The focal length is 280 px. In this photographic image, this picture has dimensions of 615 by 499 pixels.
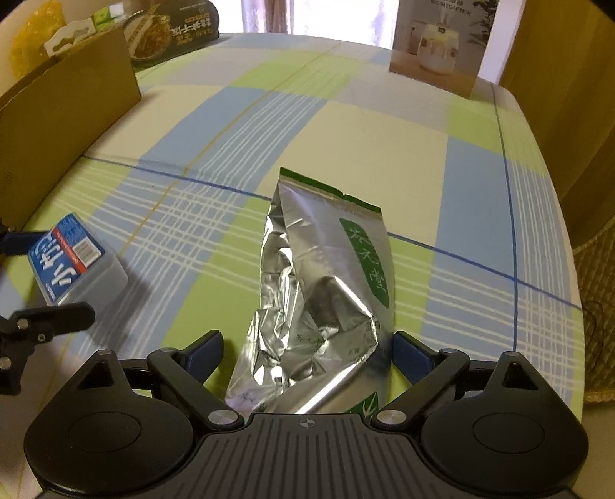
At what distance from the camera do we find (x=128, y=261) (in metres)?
0.186

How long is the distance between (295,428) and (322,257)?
76mm

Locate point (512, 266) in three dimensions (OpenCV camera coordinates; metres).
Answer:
(0.164, 0.001, 0.187)

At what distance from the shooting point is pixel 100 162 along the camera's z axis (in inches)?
9.83

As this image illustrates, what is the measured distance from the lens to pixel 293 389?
0.327 ft

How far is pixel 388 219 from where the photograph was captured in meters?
0.207

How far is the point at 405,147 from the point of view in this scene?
0.253 meters

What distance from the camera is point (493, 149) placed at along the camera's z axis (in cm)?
26.5

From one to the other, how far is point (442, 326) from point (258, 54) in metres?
0.484

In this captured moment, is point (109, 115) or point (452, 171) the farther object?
point (109, 115)

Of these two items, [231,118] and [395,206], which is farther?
[231,118]

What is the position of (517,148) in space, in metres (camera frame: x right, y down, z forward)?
(0.271, -0.150, 0.272)

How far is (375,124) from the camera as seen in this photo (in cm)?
27.2

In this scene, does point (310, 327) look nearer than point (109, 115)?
Yes

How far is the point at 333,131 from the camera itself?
0.860 ft

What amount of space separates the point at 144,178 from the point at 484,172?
0.336 meters

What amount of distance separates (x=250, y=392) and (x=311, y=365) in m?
0.031

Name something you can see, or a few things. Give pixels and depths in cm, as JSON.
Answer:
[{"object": "crumpled silver tea pouch", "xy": [319, 292], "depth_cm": 11.0}, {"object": "checked tablecloth", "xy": [461, 173], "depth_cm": 23.8}]
